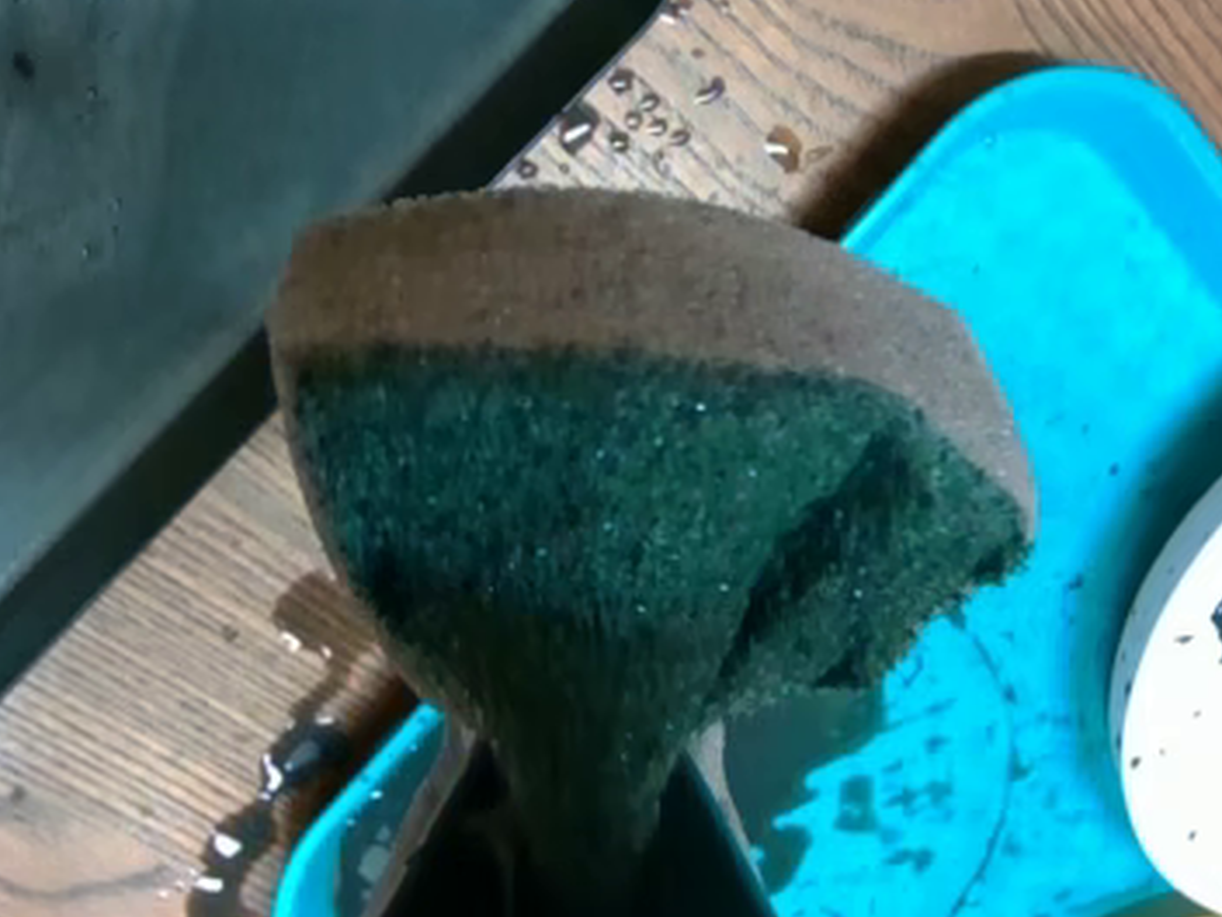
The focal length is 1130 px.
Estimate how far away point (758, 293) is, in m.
0.074
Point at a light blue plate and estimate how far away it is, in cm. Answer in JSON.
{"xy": [952, 863], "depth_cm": 32.7}
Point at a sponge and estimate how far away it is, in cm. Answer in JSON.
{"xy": [657, 453], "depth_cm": 6.9}
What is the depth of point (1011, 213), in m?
0.274
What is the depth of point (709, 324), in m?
0.071
